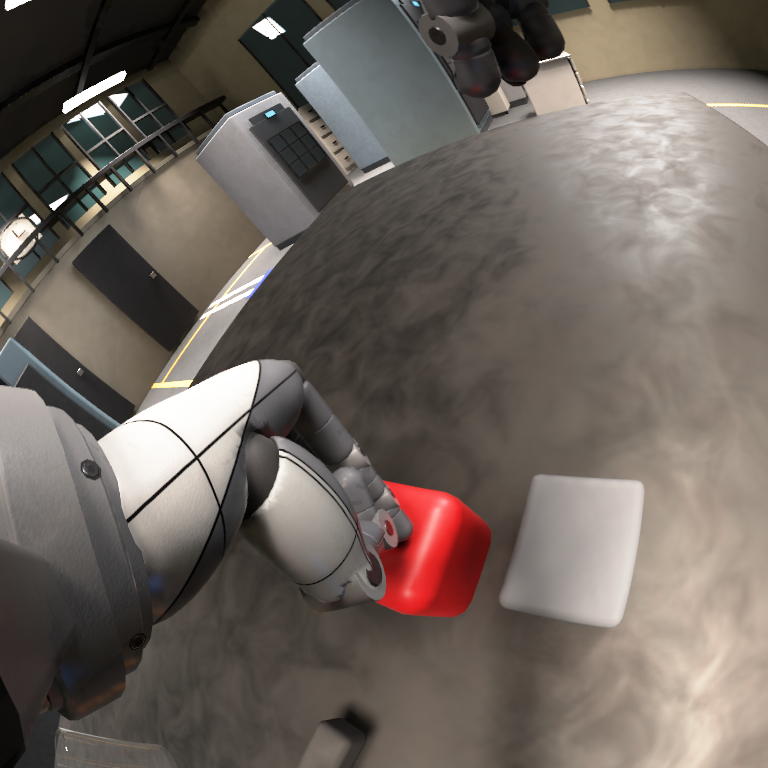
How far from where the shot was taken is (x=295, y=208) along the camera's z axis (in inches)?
169.06

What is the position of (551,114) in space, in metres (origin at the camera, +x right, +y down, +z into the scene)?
(0.465, -0.749, 0.660)

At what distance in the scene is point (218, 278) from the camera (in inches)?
248.86

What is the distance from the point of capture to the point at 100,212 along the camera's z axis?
4.171 m

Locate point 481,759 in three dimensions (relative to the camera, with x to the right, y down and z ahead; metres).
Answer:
(0.059, 0.228, 0.110)

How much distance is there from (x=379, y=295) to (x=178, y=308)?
651.3 centimetres

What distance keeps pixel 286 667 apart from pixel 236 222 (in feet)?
26.482

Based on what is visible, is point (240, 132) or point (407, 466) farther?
point (240, 132)

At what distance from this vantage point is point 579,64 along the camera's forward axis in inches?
133.55

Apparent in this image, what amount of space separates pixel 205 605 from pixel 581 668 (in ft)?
1.268

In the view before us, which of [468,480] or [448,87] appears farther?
[448,87]

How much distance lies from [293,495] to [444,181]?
2.568 feet

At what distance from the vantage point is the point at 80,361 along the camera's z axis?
419.6cm

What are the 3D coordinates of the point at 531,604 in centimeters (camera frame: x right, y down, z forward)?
(6.9, 10.4, 12.7)

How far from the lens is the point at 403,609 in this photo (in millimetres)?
150

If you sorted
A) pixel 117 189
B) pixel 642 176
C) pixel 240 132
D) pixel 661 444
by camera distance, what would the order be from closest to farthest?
pixel 661 444 < pixel 642 176 < pixel 240 132 < pixel 117 189

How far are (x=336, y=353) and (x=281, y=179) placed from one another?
4.579 metres

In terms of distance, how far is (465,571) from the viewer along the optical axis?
0.586 ft

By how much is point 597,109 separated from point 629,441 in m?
0.904

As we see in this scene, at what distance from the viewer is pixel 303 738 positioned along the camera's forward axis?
16.3cm

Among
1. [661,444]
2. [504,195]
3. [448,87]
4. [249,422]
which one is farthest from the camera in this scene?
[448,87]

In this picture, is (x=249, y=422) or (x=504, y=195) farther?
(x=504, y=195)

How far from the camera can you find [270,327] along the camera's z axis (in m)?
0.675
